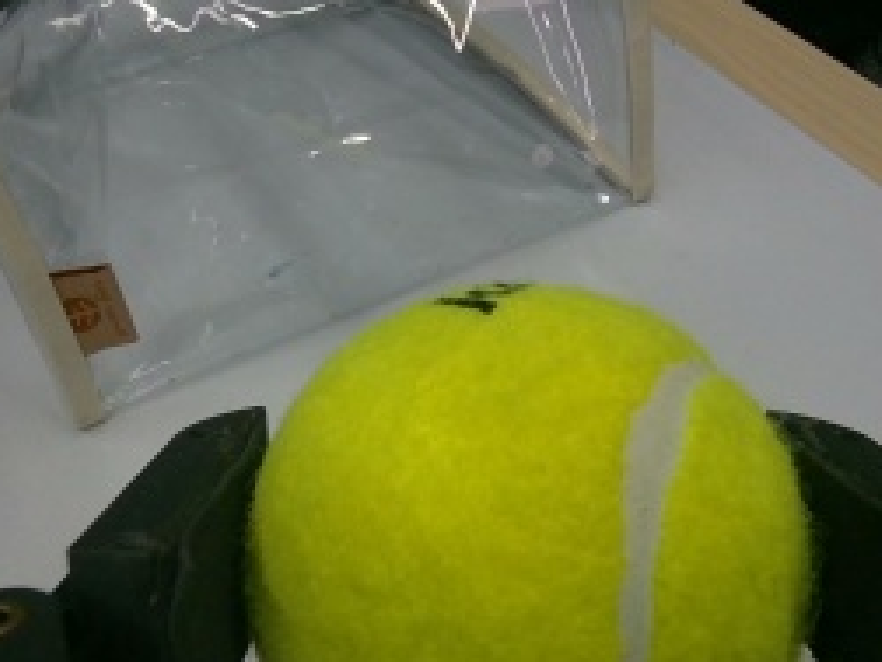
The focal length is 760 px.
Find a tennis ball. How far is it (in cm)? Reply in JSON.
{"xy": [530, 572], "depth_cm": 6.7}
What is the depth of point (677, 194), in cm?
33.5
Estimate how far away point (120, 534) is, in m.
0.069
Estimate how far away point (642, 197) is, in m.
0.329
